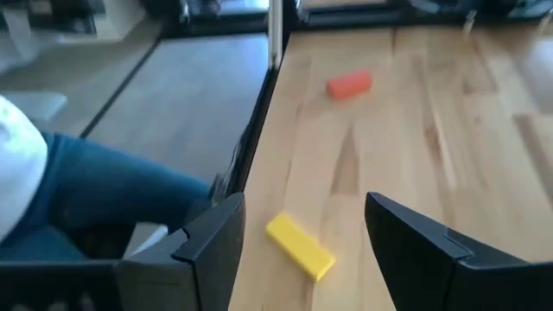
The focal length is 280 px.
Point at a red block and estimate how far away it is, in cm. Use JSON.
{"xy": [348, 85], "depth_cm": 41.2}
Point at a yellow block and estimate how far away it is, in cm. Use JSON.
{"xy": [300, 246], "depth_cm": 26.4}
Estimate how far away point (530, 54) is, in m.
0.407
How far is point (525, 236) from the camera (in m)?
0.251
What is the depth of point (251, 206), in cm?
31.6
